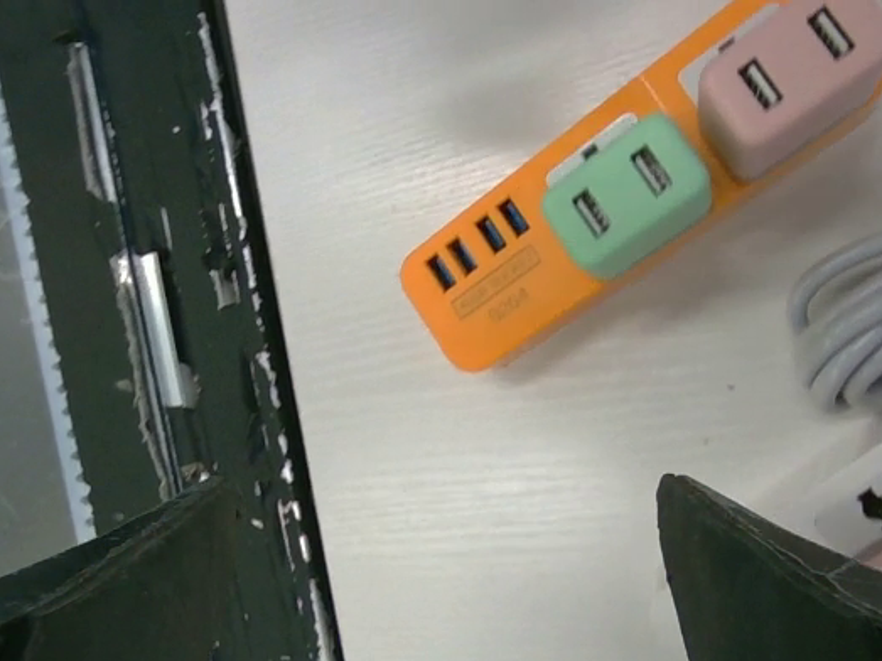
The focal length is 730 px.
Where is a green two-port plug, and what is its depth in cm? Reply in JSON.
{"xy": [636, 194], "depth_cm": 18.6}
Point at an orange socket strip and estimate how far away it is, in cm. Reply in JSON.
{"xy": [506, 302], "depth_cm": 24.5}
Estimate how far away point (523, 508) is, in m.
0.284
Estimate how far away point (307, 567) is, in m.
0.318
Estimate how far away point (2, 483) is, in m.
0.367
